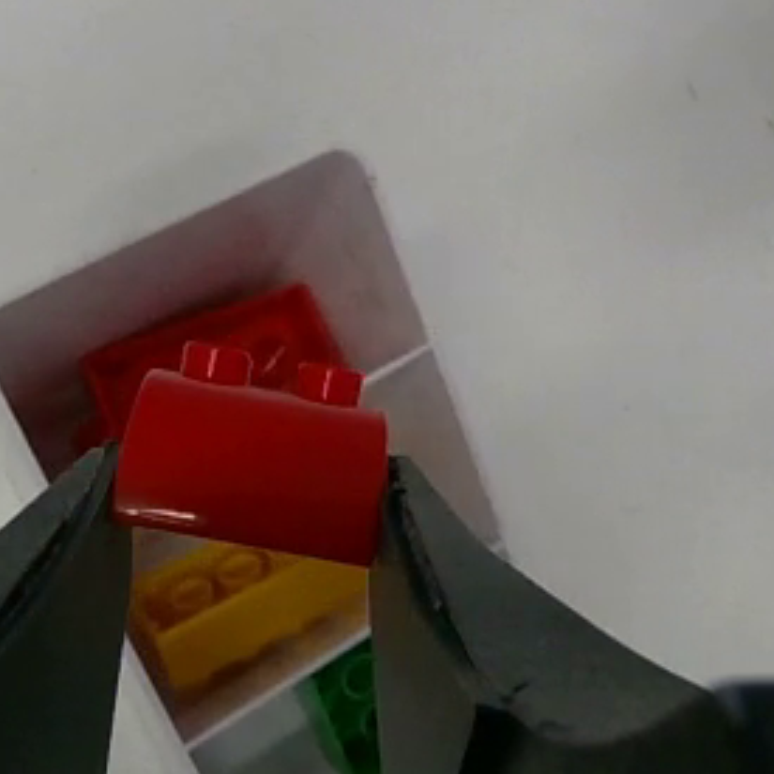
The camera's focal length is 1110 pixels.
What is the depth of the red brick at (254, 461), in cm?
14.3
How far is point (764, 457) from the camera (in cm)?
39.9
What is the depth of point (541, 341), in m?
0.392
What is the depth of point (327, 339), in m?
0.305
